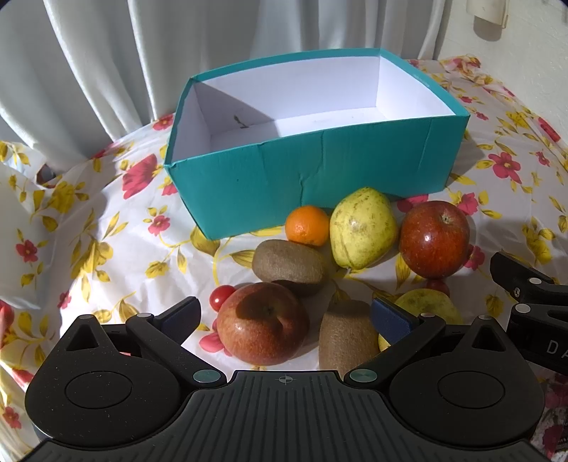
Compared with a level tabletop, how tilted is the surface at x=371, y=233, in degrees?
40°
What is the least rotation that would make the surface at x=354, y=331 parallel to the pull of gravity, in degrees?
81°
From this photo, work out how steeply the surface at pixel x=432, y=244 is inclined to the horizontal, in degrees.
44°
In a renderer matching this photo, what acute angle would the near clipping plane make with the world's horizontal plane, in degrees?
35°
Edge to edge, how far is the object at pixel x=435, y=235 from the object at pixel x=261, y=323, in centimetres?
9.8 centimetres
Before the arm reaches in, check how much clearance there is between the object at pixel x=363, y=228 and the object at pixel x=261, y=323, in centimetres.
5.1 centimetres
